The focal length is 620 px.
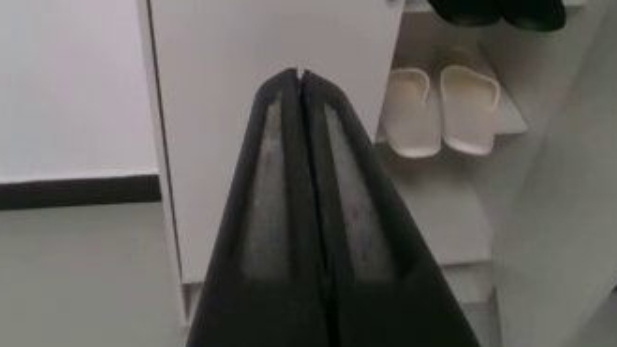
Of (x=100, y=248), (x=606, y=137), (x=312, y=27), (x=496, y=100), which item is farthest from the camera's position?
(x=100, y=248)

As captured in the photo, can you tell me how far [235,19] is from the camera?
0.638 meters

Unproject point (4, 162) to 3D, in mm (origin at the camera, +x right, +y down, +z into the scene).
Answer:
(-601, -21, 1159)

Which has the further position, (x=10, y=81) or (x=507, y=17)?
(x=10, y=81)

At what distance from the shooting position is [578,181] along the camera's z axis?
2.909ft

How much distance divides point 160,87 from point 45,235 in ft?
2.283

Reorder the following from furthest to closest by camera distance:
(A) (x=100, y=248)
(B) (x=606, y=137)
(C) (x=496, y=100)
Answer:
(A) (x=100, y=248) > (C) (x=496, y=100) > (B) (x=606, y=137)

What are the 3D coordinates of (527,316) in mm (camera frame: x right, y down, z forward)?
(361, 235, 1082)

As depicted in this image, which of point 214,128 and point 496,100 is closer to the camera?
point 214,128

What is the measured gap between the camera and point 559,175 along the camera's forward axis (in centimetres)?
93.3

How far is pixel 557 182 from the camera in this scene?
94.0 centimetres

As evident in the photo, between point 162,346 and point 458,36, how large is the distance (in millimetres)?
771

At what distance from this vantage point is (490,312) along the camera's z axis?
1.198 meters

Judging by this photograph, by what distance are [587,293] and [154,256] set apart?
2.504ft

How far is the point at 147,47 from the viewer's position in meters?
0.624

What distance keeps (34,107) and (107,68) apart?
0.546 ft

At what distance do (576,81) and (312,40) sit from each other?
39.2 centimetres

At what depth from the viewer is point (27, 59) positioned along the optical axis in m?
0.987

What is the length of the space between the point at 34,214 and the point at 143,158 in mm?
271

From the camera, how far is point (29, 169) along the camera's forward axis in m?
1.188

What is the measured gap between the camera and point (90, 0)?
926mm

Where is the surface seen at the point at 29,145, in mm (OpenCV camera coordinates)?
(-541, -53, 1136)

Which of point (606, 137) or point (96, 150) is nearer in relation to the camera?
point (606, 137)
